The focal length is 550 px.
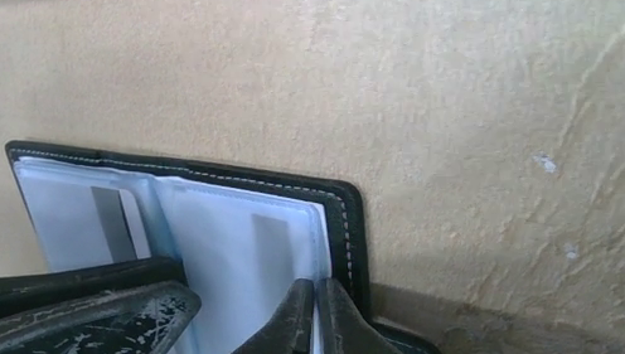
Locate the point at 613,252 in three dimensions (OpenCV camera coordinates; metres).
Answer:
(0.058, 0.015, 0.104)

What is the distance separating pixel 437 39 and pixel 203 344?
13.6cm

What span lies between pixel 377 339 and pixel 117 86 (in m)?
0.120

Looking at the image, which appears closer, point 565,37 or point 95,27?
point 565,37

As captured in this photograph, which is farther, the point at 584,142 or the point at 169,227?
the point at 169,227

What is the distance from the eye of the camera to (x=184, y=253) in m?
0.178

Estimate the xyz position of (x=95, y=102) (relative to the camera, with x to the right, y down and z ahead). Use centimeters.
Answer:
(-7.1, -2.4, 18.3)

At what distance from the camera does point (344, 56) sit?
0.123 meters

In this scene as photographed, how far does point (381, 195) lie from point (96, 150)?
11.1cm

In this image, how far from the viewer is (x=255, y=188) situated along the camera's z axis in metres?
0.150

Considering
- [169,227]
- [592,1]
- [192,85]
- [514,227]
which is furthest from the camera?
[169,227]

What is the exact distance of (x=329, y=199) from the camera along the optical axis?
0.137 meters

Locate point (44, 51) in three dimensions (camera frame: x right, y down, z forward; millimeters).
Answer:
(-89, -42, 188)

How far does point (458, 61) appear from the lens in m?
0.109

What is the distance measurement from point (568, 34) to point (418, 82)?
0.030 metres

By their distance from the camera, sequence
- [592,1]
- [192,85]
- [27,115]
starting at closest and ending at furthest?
[592,1], [192,85], [27,115]

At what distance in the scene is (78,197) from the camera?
199 mm

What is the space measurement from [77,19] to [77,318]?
90 mm

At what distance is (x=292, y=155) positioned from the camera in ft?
0.468

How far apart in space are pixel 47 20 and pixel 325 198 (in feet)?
0.371

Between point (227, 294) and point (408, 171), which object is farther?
point (227, 294)

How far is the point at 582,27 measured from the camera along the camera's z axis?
0.094 metres

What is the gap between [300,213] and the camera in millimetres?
144
